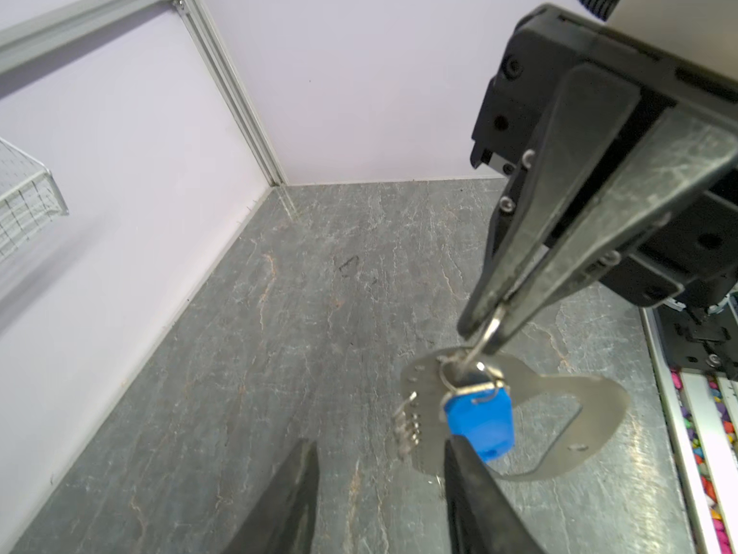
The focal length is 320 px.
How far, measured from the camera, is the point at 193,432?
0.446 meters

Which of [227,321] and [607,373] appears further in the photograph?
[227,321]

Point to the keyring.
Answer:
(591, 427)

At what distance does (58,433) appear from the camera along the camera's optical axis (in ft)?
1.553

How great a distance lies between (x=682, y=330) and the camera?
1.177 ft

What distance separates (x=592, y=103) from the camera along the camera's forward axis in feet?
0.298

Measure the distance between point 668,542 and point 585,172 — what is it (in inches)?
13.84

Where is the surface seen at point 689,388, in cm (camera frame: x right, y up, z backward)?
(33.3, -10.9, -33.2)

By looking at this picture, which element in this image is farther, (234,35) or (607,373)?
(234,35)

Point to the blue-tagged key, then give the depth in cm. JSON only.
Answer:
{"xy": [482, 422], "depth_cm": 10.7}

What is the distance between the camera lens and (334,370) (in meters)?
0.447

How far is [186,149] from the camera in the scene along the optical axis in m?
0.641

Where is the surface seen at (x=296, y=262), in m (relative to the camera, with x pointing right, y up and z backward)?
(-0.135, 0.026, -0.608)

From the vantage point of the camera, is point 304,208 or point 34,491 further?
point 304,208

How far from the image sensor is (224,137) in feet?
2.371

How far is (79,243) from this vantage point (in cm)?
49.3

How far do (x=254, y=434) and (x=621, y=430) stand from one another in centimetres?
41.3

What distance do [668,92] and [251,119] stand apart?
0.803 meters
